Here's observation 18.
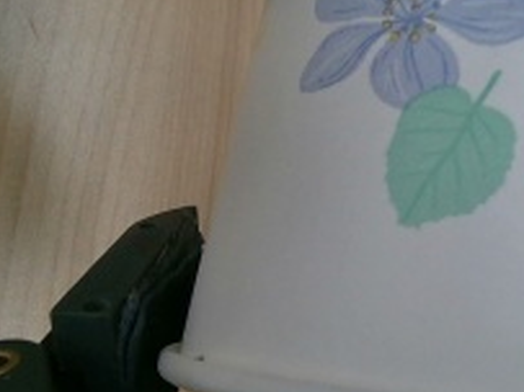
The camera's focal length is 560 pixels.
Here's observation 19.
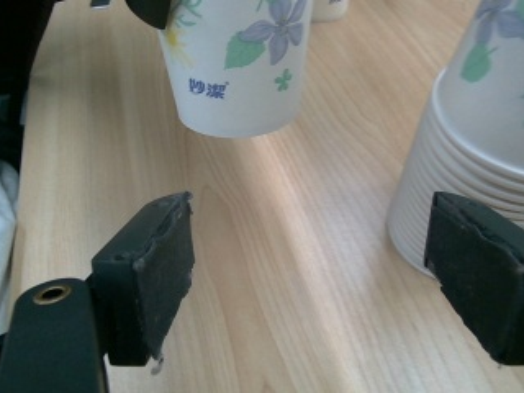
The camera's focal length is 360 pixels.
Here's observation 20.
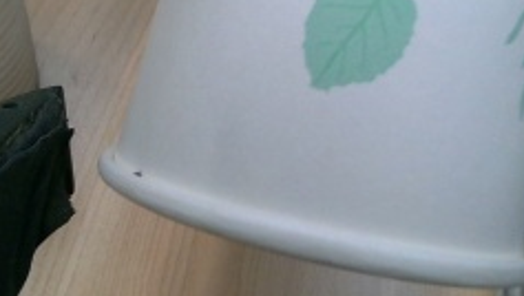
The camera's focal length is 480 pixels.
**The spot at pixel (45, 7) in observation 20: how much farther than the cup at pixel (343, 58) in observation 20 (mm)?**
179

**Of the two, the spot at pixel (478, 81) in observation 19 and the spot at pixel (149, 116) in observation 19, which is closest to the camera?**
spot at pixel (478, 81) in observation 19

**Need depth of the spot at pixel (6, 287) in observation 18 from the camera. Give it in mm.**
150

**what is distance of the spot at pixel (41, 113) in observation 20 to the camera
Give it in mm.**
77

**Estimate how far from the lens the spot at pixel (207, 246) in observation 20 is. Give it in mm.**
199

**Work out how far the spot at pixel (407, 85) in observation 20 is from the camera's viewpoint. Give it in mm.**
49

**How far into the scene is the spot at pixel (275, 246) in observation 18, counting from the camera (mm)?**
52

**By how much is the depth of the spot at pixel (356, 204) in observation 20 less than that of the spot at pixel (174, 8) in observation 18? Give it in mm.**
124

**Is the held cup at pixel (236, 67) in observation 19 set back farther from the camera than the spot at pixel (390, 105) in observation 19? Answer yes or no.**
no

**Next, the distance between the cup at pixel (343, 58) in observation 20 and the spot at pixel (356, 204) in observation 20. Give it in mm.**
15

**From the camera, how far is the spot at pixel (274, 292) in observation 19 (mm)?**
197

